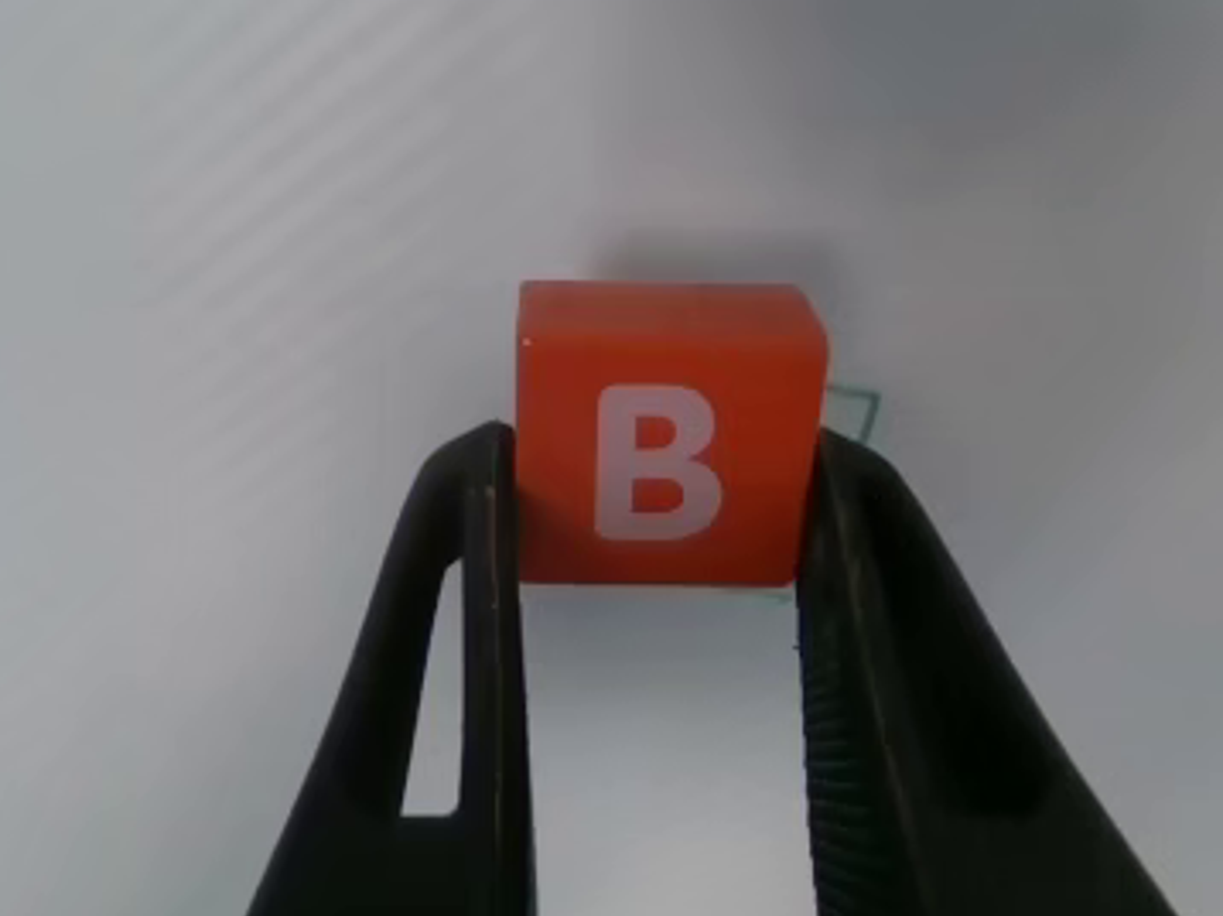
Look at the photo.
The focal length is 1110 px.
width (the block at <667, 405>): 3 cm
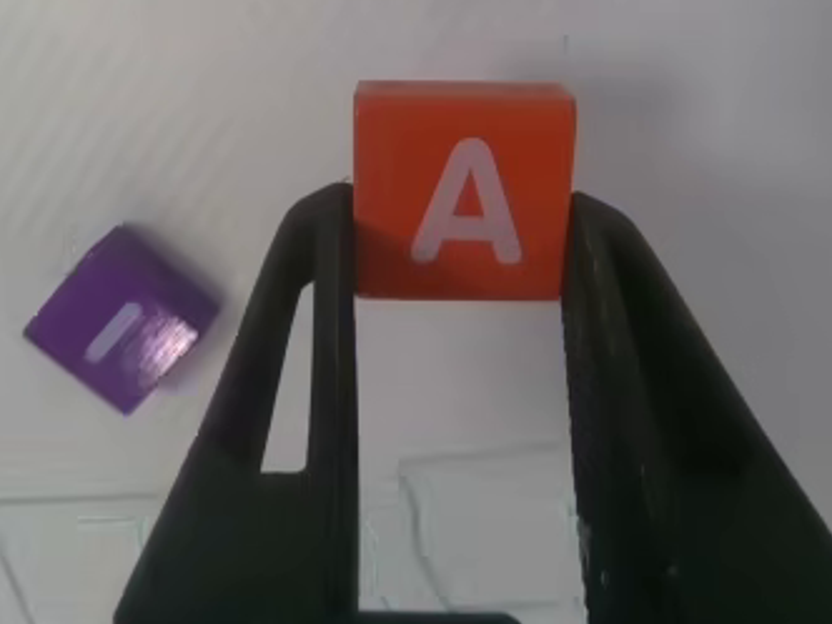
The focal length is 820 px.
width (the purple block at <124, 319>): 3 cm
